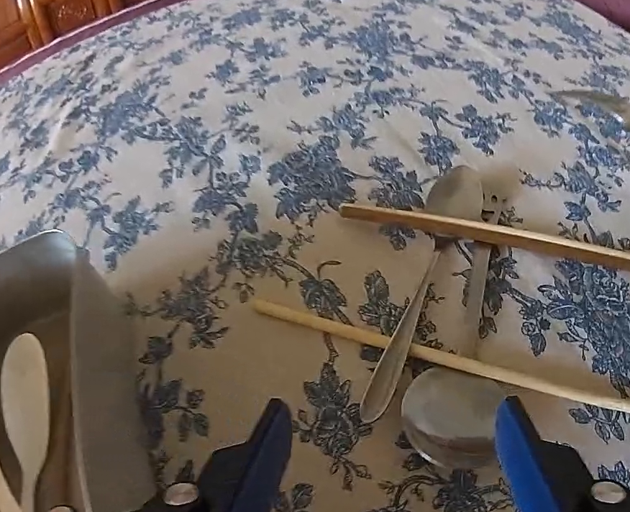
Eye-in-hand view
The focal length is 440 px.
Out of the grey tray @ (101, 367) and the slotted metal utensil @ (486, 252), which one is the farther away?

slotted metal utensil

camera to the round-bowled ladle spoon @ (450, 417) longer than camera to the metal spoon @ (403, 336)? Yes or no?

No.

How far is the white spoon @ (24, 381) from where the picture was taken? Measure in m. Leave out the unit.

0.170

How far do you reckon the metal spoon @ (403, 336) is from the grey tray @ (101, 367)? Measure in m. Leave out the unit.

0.122

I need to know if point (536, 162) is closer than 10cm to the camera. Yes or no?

No.

